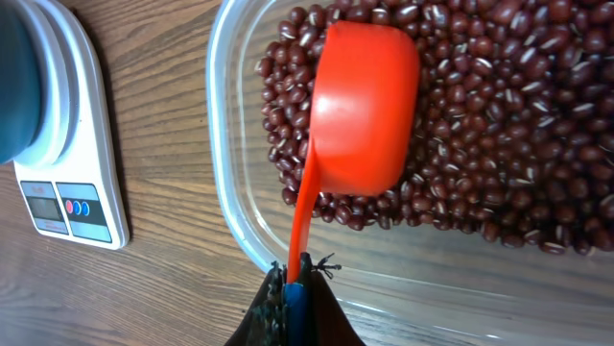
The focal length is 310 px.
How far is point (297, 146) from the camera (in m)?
0.130
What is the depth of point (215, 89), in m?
0.112
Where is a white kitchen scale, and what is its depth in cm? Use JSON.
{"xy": [64, 166], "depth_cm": 27.3}
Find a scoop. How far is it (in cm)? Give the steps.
Pixel: (366, 89)
Edge pixels: (308, 150), (403, 164)
Span in the image = √((403 − 308)² + (164 − 150)²) = 96 px
Real span ≈ 3.3 cm
Distance from the camera = focal length × real span / span in the image = 310 × 3.3 / 96 = 10.7 cm
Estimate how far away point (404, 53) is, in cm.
10.1
